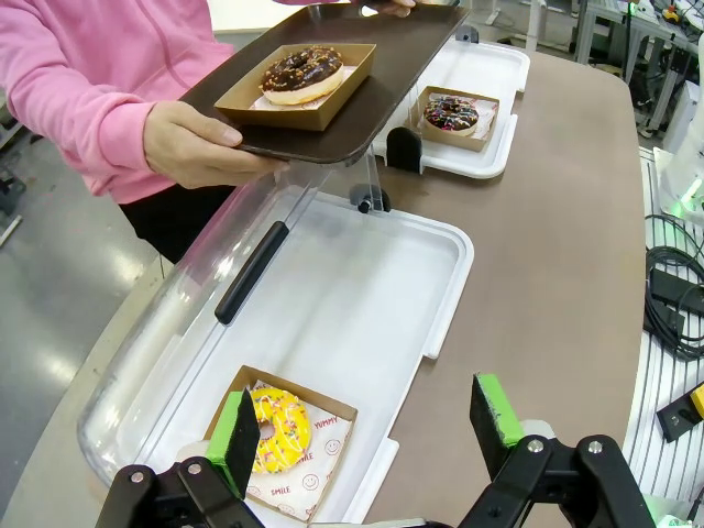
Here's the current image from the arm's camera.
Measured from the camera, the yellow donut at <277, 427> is 15.2 inches away.
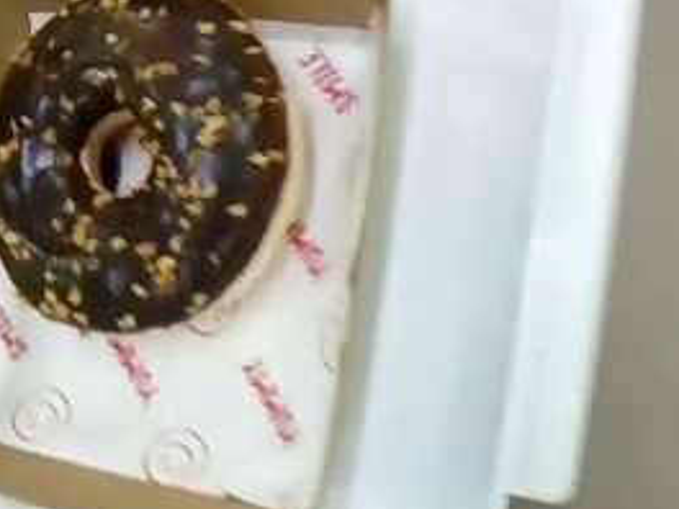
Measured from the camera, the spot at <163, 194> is 8.6 inches away.
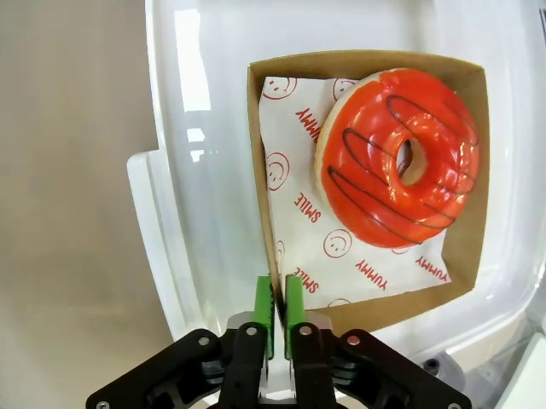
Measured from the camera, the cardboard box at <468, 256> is 6.6 inches away.
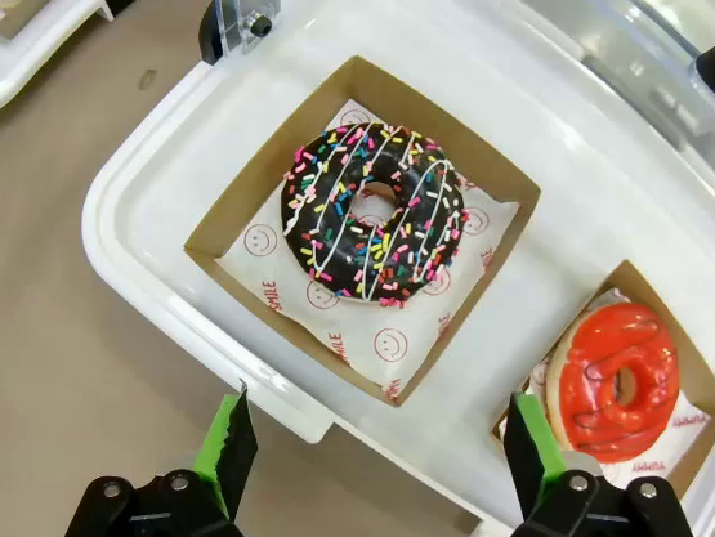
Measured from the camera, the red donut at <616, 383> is 9.0 inches away.
